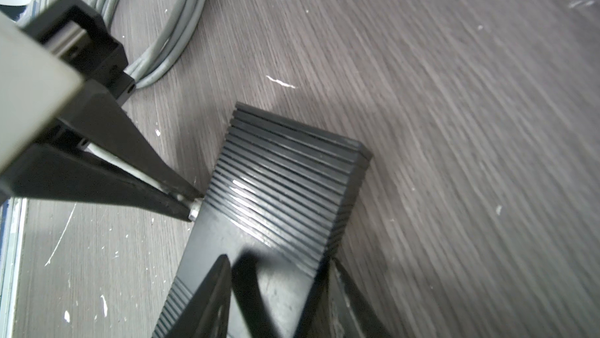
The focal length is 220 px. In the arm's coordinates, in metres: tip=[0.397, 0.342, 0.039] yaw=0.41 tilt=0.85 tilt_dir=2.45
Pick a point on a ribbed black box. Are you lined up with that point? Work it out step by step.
Ribbed black box: pixel (285, 182)
Spot straight below the gripper: (279, 268)
Gap right in the picture ~ 0.007 m
Gap up in the picture ~ 0.033 m
Picture right, in the arm's axes = (cos(yaw), sin(yaw)) = (cos(0.41), sin(0.41)) = (0.917, 0.399)
Picture up, in the arm's axes = (-sin(yaw), cos(yaw)) = (-0.399, 0.917)
Move = gap right * picture right + gap up * picture up = 0.007 * (0.917, 0.399) + 0.033 * (-0.399, 0.917) = (-0.007, 0.033) m
New position = tip + move = (0.397, 0.342) + (-0.007, 0.033) = (0.390, 0.375) m
Distance to move = sqrt((-0.007)**2 + 0.033**2) = 0.034 m
Lined up (within 0.02 m)? 0.034 >= 0.02, so no
